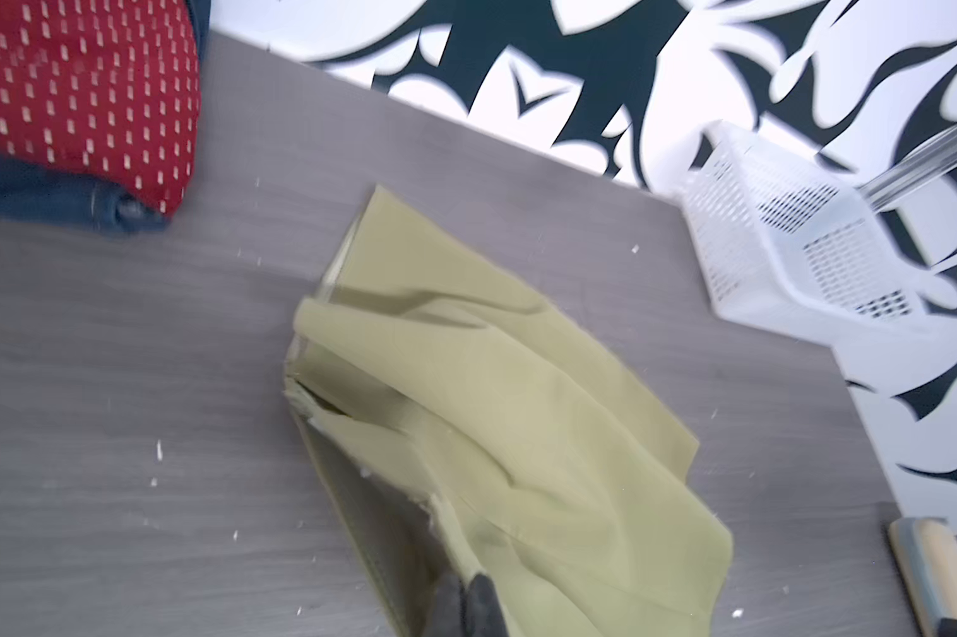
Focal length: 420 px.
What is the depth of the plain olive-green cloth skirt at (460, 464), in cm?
33.9
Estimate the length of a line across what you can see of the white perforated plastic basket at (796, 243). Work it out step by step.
Actual size ≈ 36.9 cm
Opposite edges: (681, 200), (922, 310)
Apparent size = √((922 - 681)² + (310 - 200)²) = 265 px
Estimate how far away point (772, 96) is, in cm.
54.1
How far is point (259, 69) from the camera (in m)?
0.402
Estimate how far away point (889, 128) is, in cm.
59.8
